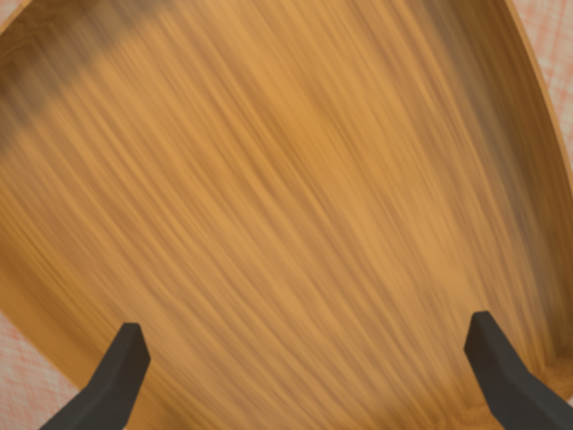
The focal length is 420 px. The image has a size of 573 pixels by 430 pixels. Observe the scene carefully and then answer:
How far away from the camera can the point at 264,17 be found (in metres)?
0.140

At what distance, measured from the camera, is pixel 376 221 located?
0.172 meters

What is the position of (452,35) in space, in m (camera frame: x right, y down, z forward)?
(0.061, -0.067, 0.139)

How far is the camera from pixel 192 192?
17.0cm

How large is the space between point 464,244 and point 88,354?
199 millimetres

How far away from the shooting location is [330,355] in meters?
0.205

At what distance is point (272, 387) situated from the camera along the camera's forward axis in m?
0.217

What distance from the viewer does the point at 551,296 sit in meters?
0.187

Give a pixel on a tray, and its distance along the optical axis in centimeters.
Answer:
[273,186], 16.7 centimeters

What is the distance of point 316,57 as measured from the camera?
145 mm

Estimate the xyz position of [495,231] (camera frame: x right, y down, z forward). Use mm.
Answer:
(92, 7, 172)

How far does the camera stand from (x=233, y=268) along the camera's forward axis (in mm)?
185
